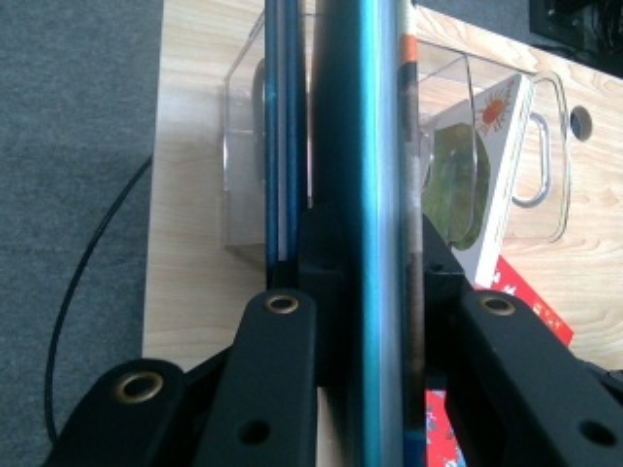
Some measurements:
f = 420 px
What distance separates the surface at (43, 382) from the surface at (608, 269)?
1.027 m
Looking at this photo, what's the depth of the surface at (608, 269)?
0.588 m
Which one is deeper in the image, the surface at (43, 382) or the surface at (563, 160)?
The surface at (43, 382)
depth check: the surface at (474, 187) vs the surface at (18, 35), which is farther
The surface at (18, 35)
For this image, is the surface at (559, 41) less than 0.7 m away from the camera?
Nope
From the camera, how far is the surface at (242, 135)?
0.373 m
